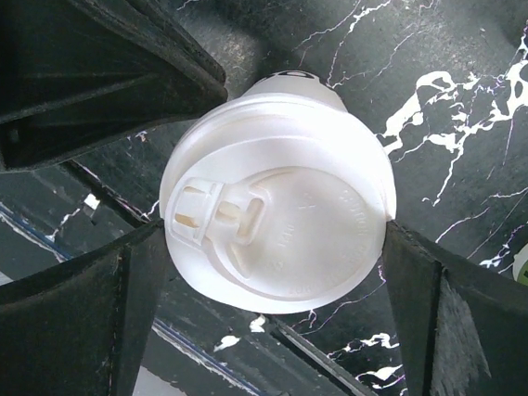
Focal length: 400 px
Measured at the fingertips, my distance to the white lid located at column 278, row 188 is 2.1 cm.
